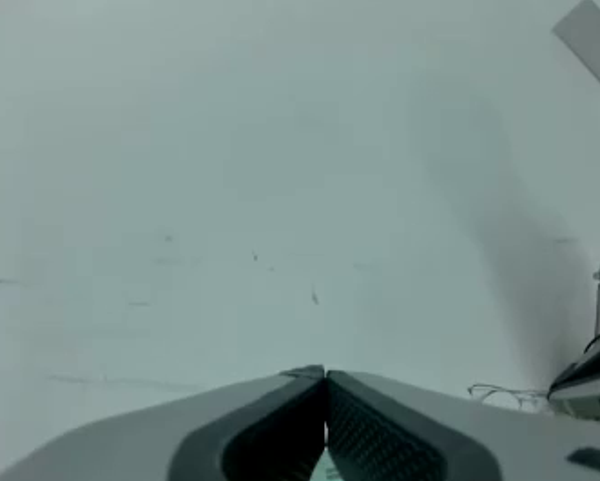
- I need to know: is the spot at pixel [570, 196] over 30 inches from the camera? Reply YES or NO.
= NO
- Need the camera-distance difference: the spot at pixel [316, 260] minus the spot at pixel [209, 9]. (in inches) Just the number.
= -2.4
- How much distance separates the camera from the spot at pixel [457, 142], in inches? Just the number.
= 15.6
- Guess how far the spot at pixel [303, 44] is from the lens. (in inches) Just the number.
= 16.4
